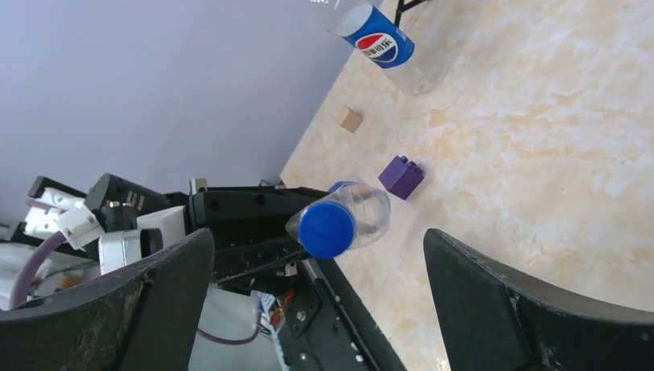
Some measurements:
1. In terms of depth, which comes first from the camera: point (593,334) or point (165,283)?
a) point (165,283)
b) point (593,334)
b
2. For this image, determine the depth of point (130,352).
a) 14.8 cm
b) 8.4 cm
b
3. depth of point (263,30)
a) 68.0 cm
b) 288.8 cm
c) 140.2 cm
a
4. Give the depth of point (153,40) relative to the camera.
a) 92.8 cm
b) 139.0 cm
c) 61.9 cm
c
5. Next, the distance between point (612,249) and point (165,283).
a) 61.7 cm
b) 30.2 cm
c) 14.8 cm
d) 7.3 cm
b
